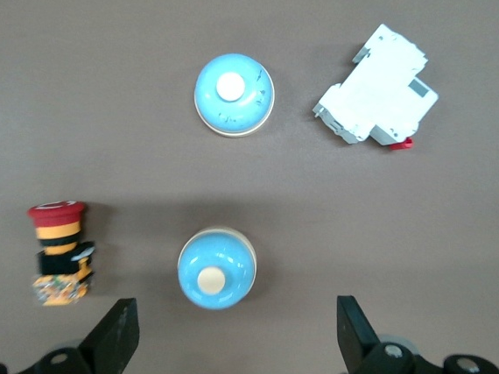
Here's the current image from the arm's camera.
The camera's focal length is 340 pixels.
[INFO] the white circuit breaker width estimate: 82 millimeters
